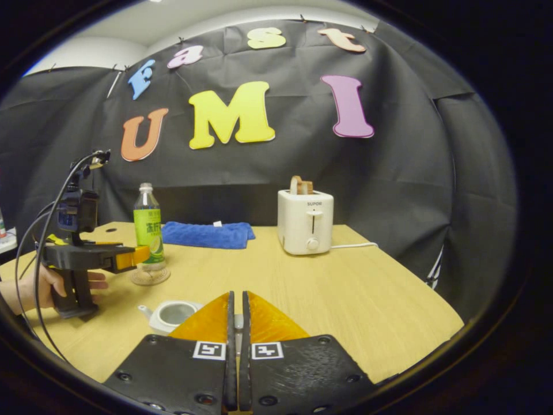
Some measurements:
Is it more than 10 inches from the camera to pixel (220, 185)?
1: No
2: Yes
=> 2
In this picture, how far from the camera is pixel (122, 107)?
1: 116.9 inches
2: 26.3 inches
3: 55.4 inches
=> 2
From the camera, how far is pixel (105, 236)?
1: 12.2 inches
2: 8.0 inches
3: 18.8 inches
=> 3
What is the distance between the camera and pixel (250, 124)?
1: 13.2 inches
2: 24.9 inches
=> 2
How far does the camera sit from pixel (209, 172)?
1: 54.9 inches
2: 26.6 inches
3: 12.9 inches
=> 2
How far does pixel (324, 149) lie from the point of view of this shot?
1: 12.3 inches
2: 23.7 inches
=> 2
